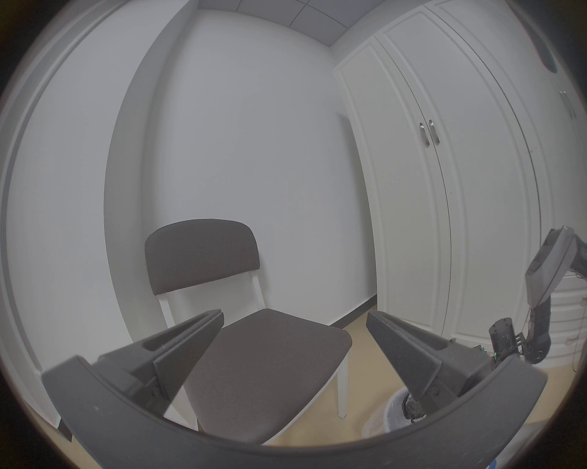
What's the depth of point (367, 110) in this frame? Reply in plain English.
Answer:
Approximately 67.0 cm.
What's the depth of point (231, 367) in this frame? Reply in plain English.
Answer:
Approximately 27.7 cm.
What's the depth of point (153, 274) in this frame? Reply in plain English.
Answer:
Approximately 33.6 cm.
